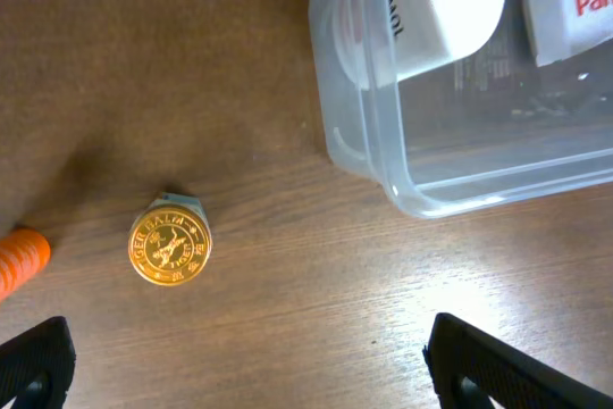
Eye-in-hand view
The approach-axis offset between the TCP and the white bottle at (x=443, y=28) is 74 mm.
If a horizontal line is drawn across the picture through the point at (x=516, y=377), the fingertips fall above it.
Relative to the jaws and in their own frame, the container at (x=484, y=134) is 154 mm to the right, 7 mm up and 170 mm forward.
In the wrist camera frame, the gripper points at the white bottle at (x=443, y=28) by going up.
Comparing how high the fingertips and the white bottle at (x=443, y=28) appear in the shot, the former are lower.
